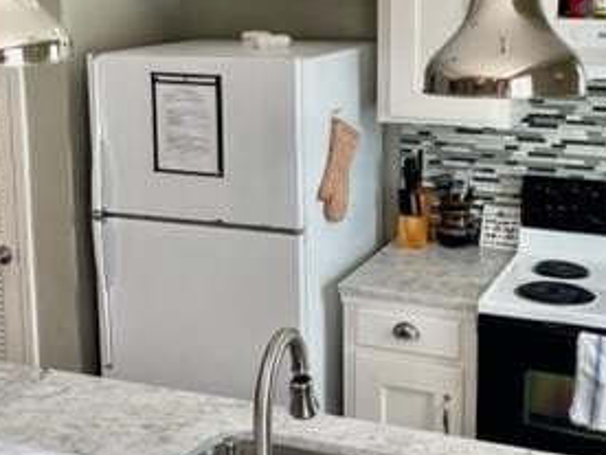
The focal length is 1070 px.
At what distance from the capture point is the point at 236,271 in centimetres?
309

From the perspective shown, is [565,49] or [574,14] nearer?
[565,49]

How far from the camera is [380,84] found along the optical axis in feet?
10.6

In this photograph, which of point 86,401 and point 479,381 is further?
point 479,381

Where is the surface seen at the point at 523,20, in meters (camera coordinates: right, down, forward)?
(0.30, -0.28, 1.43)

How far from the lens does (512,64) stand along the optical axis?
140 centimetres

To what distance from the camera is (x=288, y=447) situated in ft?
6.85

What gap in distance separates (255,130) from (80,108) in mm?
633

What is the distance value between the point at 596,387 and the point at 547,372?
0.49 feet

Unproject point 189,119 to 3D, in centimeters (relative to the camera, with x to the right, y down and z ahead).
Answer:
(-32, -31, 304)

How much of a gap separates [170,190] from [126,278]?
33cm

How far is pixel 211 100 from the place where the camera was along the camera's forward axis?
3.00 meters

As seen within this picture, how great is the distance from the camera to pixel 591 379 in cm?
277

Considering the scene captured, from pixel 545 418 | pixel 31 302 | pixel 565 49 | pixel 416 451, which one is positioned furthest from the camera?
pixel 31 302

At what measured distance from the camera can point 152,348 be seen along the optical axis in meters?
3.27

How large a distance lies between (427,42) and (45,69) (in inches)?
45.3

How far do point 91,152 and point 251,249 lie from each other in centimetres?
63

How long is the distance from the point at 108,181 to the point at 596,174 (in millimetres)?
1488

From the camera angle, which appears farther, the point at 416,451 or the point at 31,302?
the point at 31,302

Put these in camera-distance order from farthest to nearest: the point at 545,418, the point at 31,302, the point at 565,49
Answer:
the point at 31,302 > the point at 545,418 > the point at 565,49

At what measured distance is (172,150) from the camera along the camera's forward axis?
3.09 meters

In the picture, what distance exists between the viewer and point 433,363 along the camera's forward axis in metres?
3.06

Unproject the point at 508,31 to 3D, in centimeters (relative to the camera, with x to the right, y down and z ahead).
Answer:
(28, -26, 142)
